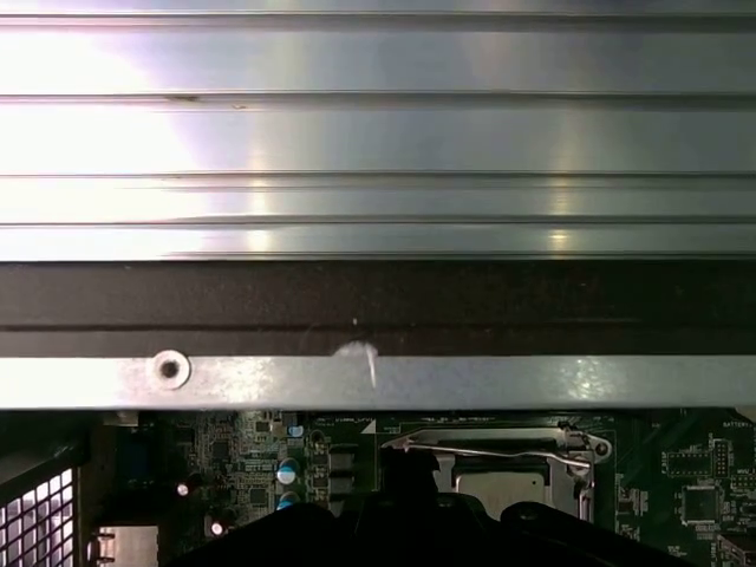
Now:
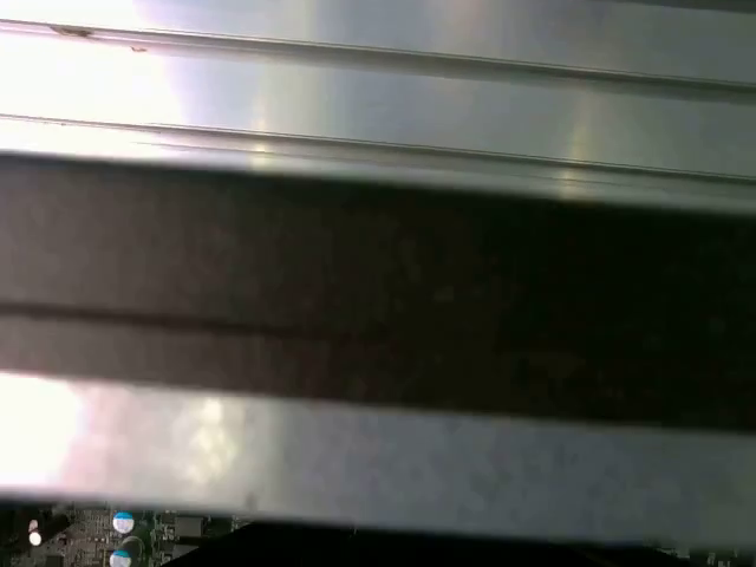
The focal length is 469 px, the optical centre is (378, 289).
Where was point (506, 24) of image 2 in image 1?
[540, 61]
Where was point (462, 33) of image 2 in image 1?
[505, 72]
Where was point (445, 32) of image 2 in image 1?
[492, 73]
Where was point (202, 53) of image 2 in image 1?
[291, 107]
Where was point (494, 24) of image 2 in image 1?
[530, 62]
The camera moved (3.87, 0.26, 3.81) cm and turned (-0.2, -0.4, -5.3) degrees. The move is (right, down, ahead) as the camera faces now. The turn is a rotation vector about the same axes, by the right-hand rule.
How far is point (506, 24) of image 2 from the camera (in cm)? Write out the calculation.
Same point in image 1: (540, 61)
Lens distortion: small
Without the rotation = (540, 61) rotated by (0.2, 0.4, 5.3) degrees = (564, 75)
Parallax in x = 564 - 506 = 58 px
Pixels from centre = 564 - 378 = 186 px
Depth = (focal length * move right - pixels from centre * move ahead) / parallax = (469 * 3.87 - 186 * 3.81) / 58 = (1815.03 - 708.66) / 58 = 1106.37 / 58 = 19.1 cm
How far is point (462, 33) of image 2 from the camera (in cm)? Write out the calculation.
Same point in image 1: (505, 72)
Lens distortion: small
Without the rotation = (505, 72) rotated by (0.2, 0.4, 5.3) degrees = (528, 82)
Parallax in x = 528 - 462 = 66 px
Pixels from centre = 528 - 378 = 150 px
Depth = (focal length * move right - pixels from centre * move ahead) / parallax = (469 * 3.87 - 150 * 3.81) / 66 = (1815.03 - 571.5) / 66 = 1243.53 / 66 = 18.8 cm
